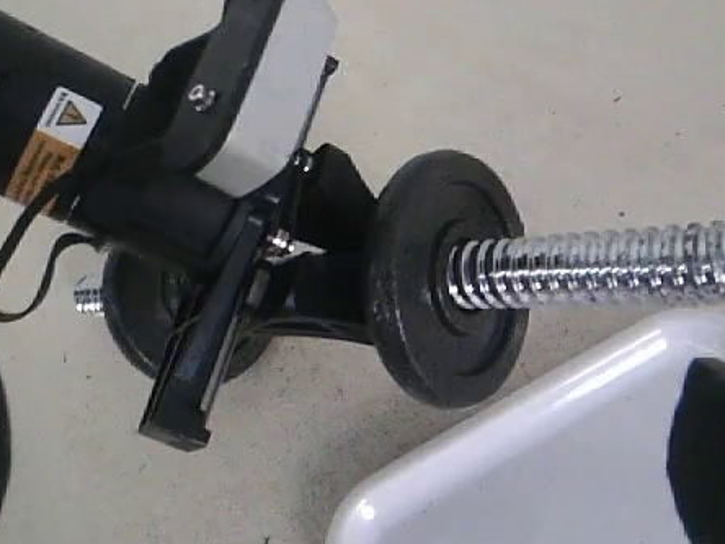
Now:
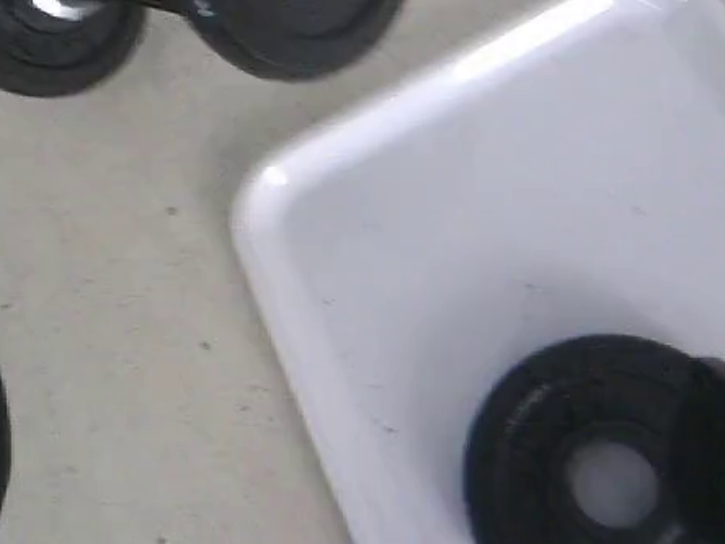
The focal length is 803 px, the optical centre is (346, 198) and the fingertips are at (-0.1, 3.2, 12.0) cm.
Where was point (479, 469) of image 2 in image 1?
out of view
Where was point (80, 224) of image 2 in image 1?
out of view
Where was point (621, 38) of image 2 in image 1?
[684, 376]
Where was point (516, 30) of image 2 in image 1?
[592, 367]
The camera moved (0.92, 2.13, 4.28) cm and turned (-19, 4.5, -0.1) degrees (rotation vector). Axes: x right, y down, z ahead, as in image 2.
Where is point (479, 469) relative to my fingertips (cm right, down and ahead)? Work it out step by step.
Same point in image 1: out of view, so can't triangulate
Depth by eye ≈ 26.4 cm
Right of the camera = (x - centre x) · depth / focal length = (479 - 346) · 26.4 / 803 = 4.4 cm
Down from the camera = (y - centre y) · depth / focal length = (469 - 198) · 26.4 / 803 = 8.9 cm
Offset = (right, down, depth) - fingertips = (4.4, 8.9, 26.4) - (-0.1, 3.2, 12.0) = (4.5, 5.7, 14.4) cm
Between the fingers? no
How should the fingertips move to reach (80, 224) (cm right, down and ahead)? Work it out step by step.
Same point in image 1: out of view, so can't triangulate
Depth by eye ≈ 35.5 cm
Right of the camera = (x - centre x) · depth / focal length = (80 - 346) · 35.5 / 803 = -11.8 cm
Down from the camera = (y - centre y) · depth / focal length = (224 - 198) · 35.5 / 803 = 1.1 cm
Offset = (right, down, depth) - fingertips = (-11.8, 1.1, 35.5) - (-0.1, 3.2, 12.0) = (-11.7, -2.1, 23.5) cm
Between the fingers? no
